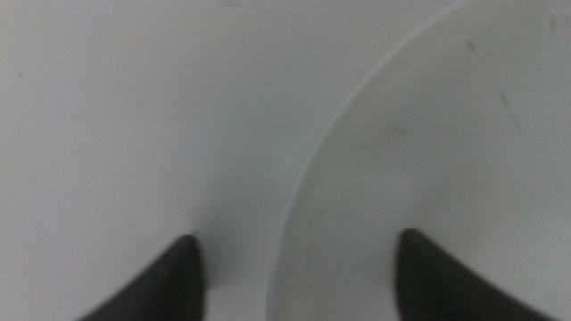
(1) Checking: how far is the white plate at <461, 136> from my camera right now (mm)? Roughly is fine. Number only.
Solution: 127
